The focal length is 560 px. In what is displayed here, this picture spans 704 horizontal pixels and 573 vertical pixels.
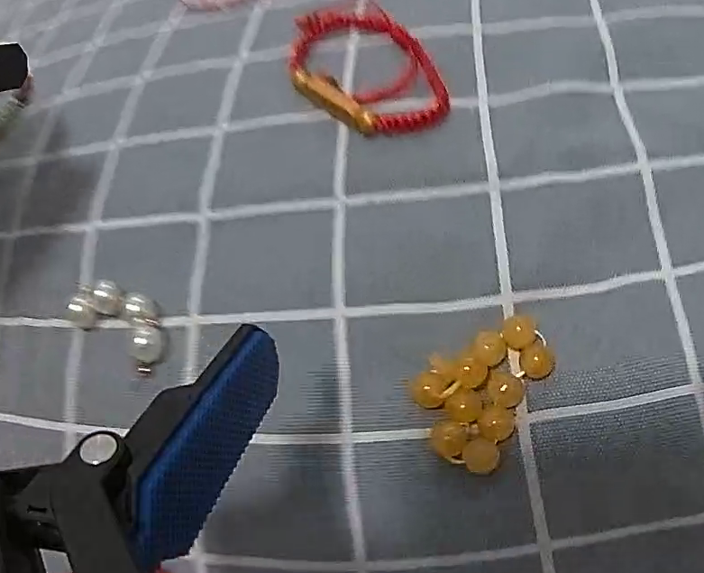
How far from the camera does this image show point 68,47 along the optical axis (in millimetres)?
255

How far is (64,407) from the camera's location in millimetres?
172

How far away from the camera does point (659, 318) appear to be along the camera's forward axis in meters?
0.138

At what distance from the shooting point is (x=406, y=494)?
0.141m

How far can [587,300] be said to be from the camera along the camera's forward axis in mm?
146

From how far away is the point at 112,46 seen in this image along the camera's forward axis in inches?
9.57

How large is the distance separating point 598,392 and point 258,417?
3.42 inches

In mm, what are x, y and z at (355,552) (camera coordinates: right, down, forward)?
(-3, 71, 138)

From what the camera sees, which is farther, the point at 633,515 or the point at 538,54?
the point at 538,54

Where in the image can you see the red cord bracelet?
(365, 82)

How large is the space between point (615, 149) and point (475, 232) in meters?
0.054

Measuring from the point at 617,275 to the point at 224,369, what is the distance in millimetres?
109

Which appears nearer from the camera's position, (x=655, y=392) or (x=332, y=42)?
(x=655, y=392)

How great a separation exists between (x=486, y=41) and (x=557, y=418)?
13.8 cm

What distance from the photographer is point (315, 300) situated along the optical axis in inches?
6.53

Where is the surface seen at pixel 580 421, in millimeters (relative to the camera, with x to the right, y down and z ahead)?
(57, 38, 135)

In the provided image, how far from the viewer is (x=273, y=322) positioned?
0.166m

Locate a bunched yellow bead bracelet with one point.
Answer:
[485, 398]

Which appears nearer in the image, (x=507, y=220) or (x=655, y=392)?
(x=655, y=392)
